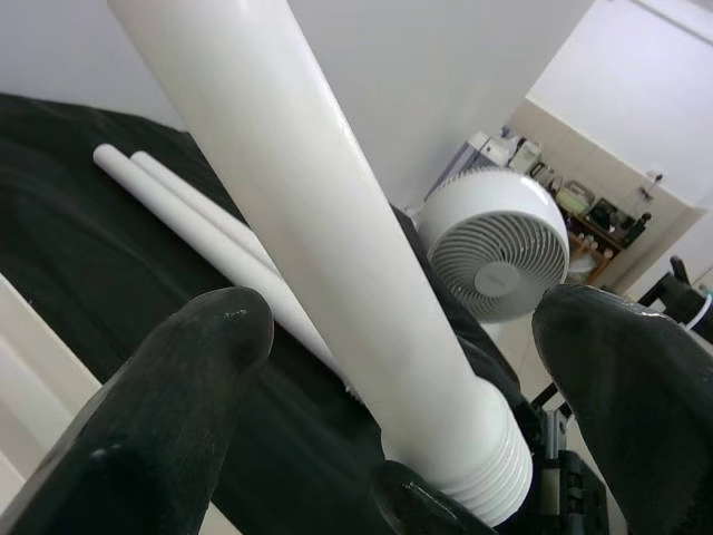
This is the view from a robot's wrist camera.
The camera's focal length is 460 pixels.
camera to the fan at pixel (496, 245) distance pls
[millimeters] Reply in plain English.
Answer:
Roughly 742mm from the viewpoint.
the depth at the point at (360, 293), in millimeters? Reply in plain English.
Answer:
The depth is 117mm.
how far is the point at (630, 479) from the fan at pixel (496, 245) in real life
[millimeters] Reply in plain English.
Answer:
Around 695mm.
What is the direct line distance between the point at (592, 369) and the point at (360, 293), in millimeters? Reply in plain English.
Answer:
It's about 56mm.
What depth would a depth sensor at the camera report for the point at (215, 342), in millimeters? Reply in plain English.
Answer:
Estimated at 76mm.
What is the direct line distance between the point at (578, 417) and the point at (215, 342), in millimeters? Reply in plain English.
Answer:
It's about 71mm.
Estimate how far from the lens the point at (578, 417) is. [millimeters] Reply in plain English.
Answer:
The depth is 89mm.
